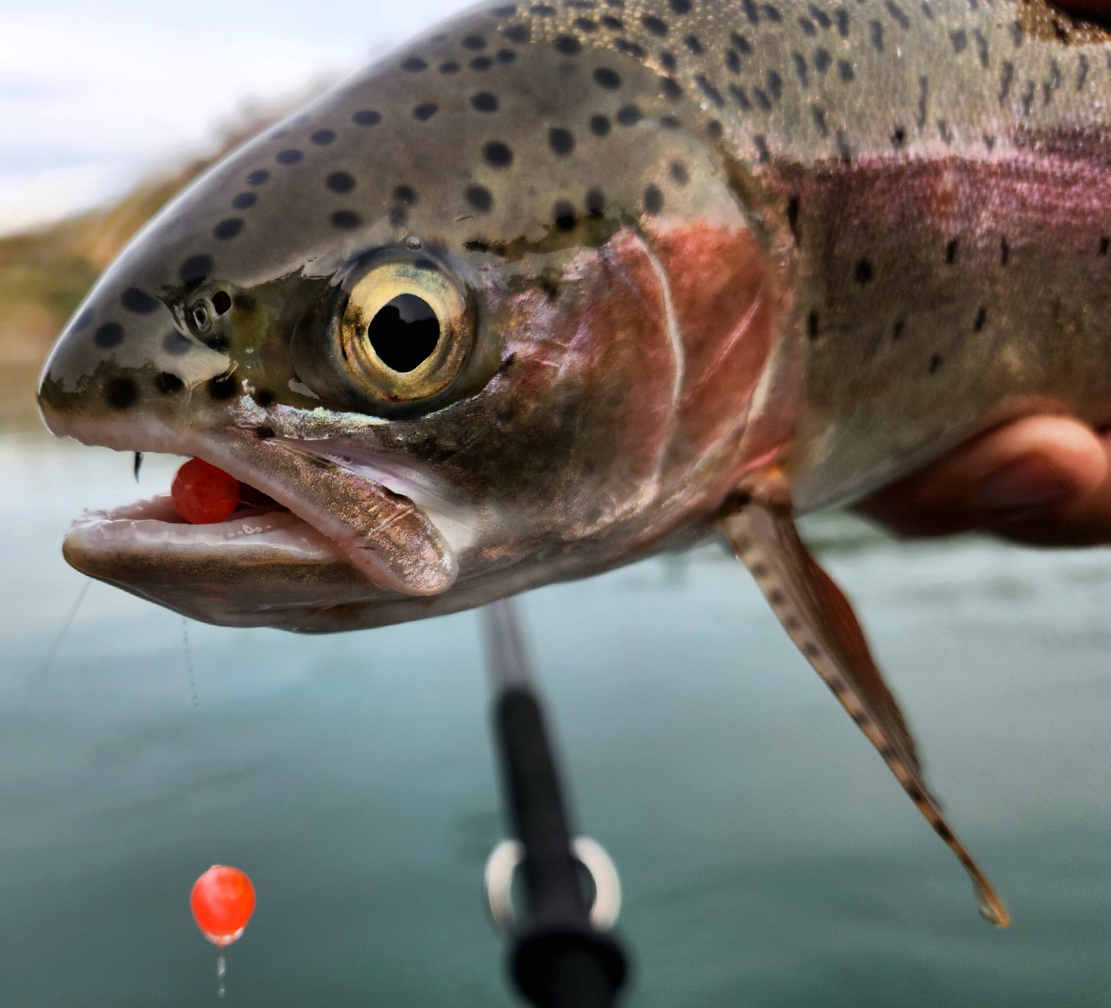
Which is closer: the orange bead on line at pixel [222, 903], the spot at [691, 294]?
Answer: I'd say the spot at [691, 294].
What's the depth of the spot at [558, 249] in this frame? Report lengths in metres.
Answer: 0.102 metres or so.
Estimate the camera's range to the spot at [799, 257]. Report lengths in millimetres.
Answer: Roughly 116 millimetres.
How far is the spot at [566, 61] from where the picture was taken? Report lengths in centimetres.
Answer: That's 10.9 centimetres.
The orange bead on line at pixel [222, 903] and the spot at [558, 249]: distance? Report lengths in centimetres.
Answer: Roughly 11.0 centimetres in a straight line.
